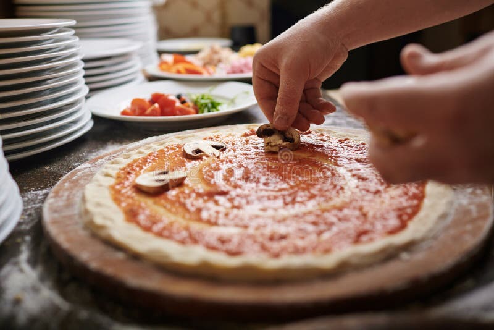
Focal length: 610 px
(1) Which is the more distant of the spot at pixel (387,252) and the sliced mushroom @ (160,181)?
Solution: The sliced mushroom @ (160,181).
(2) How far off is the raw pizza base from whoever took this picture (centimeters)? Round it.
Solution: About 47 centimeters.
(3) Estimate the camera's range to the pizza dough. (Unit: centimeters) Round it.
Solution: About 53 centimeters.
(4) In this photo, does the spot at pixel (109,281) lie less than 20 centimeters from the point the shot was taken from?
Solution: No.
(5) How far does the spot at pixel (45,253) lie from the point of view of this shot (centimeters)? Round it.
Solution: About 53 centimeters.
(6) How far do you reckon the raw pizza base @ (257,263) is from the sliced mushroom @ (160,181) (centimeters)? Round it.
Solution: About 16 centimeters.
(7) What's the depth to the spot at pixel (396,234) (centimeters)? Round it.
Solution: About 51 centimeters.
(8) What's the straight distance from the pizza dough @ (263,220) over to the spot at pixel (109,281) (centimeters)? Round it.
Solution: About 14 centimeters.
